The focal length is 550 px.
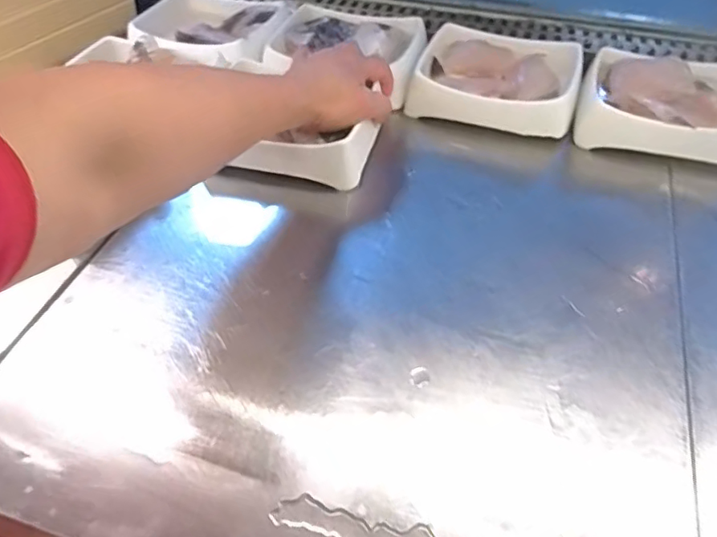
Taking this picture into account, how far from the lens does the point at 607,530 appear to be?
291mm

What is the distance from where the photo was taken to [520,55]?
1.890 ft

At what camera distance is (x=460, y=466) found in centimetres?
31.8

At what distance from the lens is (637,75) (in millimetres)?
544

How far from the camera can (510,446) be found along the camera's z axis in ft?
1.065

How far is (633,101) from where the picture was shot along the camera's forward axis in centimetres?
50.6

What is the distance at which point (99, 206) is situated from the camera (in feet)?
0.858

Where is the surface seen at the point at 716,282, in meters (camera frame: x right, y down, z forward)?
(0.262, 0.010, 0.403)

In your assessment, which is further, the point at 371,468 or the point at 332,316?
the point at 332,316

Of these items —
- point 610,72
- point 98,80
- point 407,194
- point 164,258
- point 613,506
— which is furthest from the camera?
point 610,72

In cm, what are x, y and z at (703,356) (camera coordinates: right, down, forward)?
(22.6, 5.8, 36.0)

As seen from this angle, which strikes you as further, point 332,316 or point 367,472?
point 332,316

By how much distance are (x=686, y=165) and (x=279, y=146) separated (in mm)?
361

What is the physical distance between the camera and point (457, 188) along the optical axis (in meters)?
0.476

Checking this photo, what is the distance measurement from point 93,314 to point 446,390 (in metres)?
0.254

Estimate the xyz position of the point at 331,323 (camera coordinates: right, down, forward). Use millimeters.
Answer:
(-19, 39, 382)

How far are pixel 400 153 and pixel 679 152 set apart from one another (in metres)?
0.254

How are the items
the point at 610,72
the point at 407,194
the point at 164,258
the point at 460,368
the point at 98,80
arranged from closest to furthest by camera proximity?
the point at 98,80, the point at 460,368, the point at 164,258, the point at 407,194, the point at 610,72

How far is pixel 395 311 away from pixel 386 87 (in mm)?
244

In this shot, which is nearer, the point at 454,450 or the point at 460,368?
the point at 454,450

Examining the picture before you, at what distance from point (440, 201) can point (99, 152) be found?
0.938ft

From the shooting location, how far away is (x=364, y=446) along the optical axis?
0.330m

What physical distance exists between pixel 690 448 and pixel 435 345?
0.160 metres
